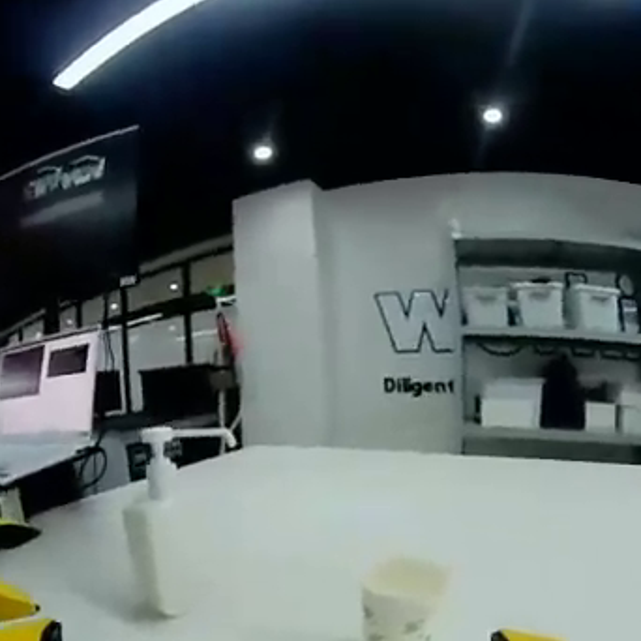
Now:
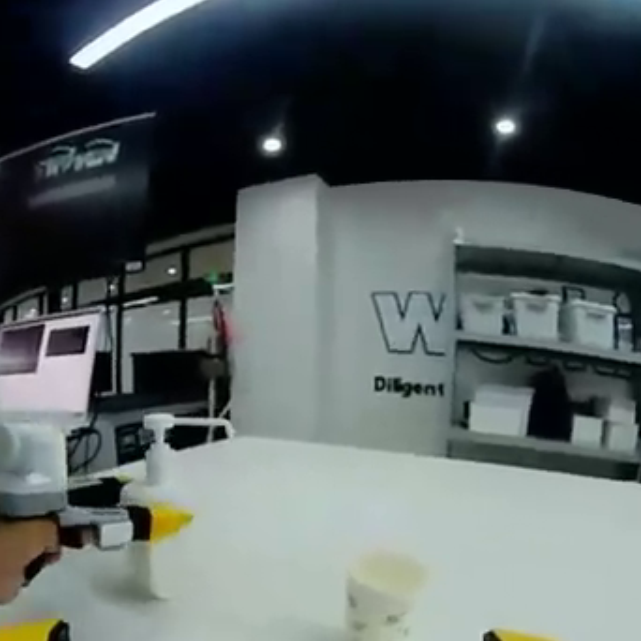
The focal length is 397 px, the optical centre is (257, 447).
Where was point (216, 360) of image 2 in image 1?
[223, 372]
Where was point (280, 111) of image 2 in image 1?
[269, 117]
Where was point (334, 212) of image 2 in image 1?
[331, 215]
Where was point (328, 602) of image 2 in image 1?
[344, 613]
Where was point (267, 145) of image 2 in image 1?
[257, 153]
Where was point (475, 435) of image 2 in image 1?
[488, 430]
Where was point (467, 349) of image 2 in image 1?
[474, 344]
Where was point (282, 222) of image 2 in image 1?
[278, 229]
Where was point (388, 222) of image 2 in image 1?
[385, 221]
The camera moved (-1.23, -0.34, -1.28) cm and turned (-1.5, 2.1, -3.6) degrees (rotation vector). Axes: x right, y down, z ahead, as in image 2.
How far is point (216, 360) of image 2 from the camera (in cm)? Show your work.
In image 1: (223, 372)
Lens distortion: small
Corrected for the turn = (223, 372) rotated by (1.5, -2.1, 3.6) degrees = (213, 358)
Shift in x = 213 - 216 = -3 px, too small to triangulate
Depth ≈ 311.7 cm
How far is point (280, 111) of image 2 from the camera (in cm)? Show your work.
In image 1: (269, 117)
Lens distortion: too large to triangulate
Depth ≈ 208.4 cm
